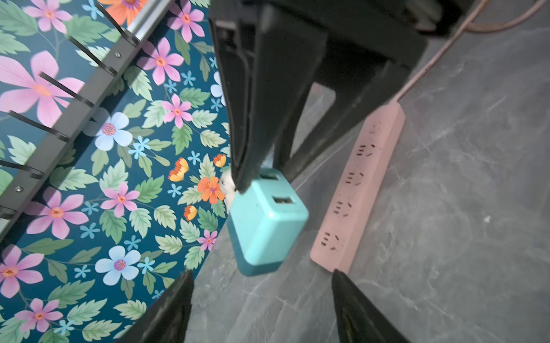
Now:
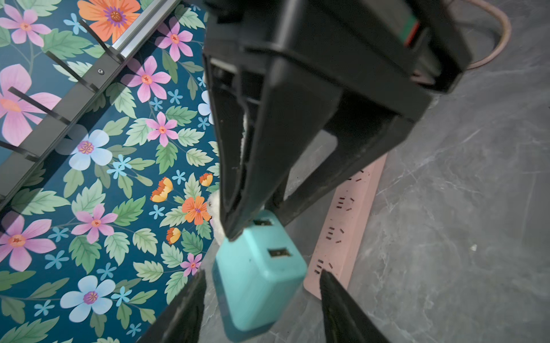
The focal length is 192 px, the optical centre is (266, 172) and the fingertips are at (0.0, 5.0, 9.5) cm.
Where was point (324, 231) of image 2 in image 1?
[332, 205]
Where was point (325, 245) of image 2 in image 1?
[333, 218]
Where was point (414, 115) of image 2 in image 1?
[409, 61]
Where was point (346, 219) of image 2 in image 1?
[355, 194]
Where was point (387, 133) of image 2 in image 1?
[381, 81]
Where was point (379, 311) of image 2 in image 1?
[383, 280]
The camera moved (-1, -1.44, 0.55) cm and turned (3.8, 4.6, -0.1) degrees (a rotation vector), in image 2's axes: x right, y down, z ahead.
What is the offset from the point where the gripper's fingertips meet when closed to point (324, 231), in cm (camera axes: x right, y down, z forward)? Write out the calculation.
Same point in image 1: (332, 205)
Lens distortion: small, but non-square pixels can throw off triangulation
Depth ≈ 26.5 cm
Right of the camera ≈ 8.1 cm
Down from the camera ≈ 7.7 cm
From the fingertips = (right, down, depth) - fingertips = (8.1, 7.7, 26.5) - (0.0, 5.0, 9.5) = (8.1, 2.7, 17.0) cm
If I closed now, would that point be between the fingertips? no
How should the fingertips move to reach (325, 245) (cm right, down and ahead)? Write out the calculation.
Same point in image 1: (333, 218)
Lens distortion: small, but non-square pixels can throw off triangulation
Depth ≈ 25.3 cm
Right of the camera ≈ 7.9 cm
Down from the camera ≈ 9.0 cm
From the fingertips = (right, down, depth) - fingertips = (7.9, 9.0, 25.3) - (0.0, 5.0, 9.5) = (7.9, 4.0, 15.8) cm
If I closed now, would that point be between the fingertips? no
